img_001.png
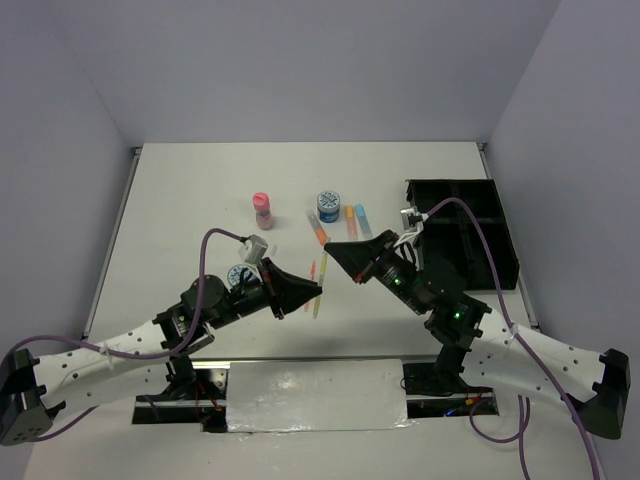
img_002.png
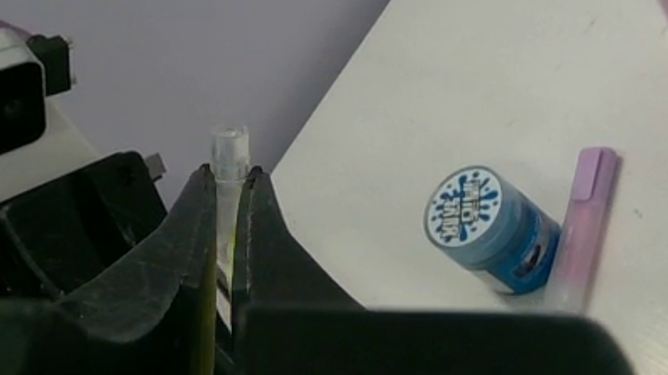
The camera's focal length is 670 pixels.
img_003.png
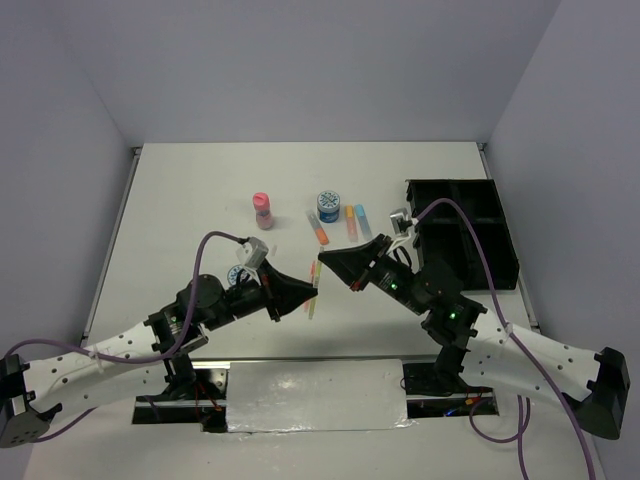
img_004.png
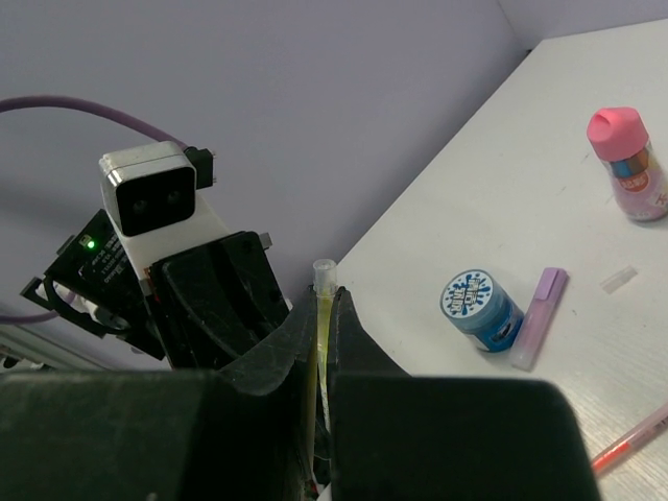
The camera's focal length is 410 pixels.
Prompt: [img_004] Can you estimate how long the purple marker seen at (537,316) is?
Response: 11.5 cm

